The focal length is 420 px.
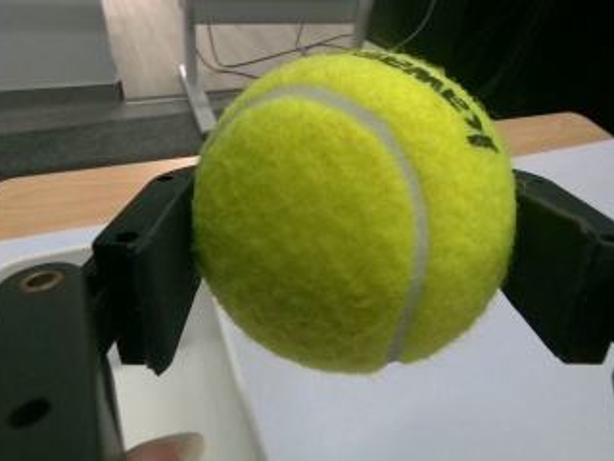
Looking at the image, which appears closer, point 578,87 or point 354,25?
point 578,87

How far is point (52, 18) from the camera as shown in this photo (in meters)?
1.444

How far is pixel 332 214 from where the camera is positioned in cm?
7.3

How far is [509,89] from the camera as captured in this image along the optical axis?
1.544 m

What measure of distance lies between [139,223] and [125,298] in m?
0.014

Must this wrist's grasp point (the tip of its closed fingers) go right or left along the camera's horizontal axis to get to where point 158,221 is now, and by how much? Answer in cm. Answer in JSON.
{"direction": "left", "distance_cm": 3.7}

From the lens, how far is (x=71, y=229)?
1.089 feet

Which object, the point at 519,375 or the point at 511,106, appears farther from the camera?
the point at 511,106

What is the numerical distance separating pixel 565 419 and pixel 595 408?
1.15 inches

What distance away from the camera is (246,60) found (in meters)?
2.151

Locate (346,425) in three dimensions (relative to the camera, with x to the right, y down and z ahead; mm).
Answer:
(24, 120, 255)

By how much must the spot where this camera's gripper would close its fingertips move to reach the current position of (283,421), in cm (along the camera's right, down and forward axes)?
(-2.2, 12.0, 14.4)

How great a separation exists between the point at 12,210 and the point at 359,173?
1.302ft

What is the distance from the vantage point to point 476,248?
0.076 meters

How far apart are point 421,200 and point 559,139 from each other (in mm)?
650

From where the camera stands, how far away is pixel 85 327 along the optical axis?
0.064 meters

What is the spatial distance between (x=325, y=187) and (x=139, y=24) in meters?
2.621

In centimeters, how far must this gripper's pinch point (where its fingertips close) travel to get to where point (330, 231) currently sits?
3.5

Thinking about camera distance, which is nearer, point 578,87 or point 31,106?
point 578,87

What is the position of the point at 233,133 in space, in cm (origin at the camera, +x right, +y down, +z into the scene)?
(-1.4, -1.9, 8.1)

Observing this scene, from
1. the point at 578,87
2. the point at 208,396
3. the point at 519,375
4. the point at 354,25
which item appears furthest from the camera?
the point at 354,25

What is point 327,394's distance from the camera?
0.266 metres

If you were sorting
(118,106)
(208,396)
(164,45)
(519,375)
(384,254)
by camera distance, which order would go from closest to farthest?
(384,254), (208,396), (519,375), (118,106), (164,45)

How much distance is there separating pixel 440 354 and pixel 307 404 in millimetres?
104

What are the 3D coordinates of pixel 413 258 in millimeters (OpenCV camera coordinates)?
(19, 5, 73)

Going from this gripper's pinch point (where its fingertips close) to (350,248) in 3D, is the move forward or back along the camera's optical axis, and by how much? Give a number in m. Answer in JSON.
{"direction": "back", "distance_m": 0.035}

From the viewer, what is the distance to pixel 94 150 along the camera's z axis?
4.820ft
